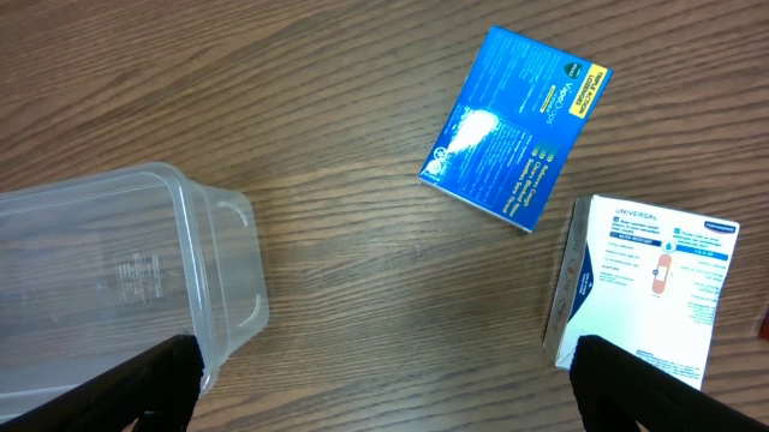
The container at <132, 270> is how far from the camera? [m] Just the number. 0.326
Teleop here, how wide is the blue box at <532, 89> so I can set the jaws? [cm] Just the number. 7.7
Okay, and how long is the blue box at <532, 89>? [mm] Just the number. 111
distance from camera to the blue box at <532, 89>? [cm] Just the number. 24.7
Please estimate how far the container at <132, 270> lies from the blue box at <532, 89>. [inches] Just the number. 13.4
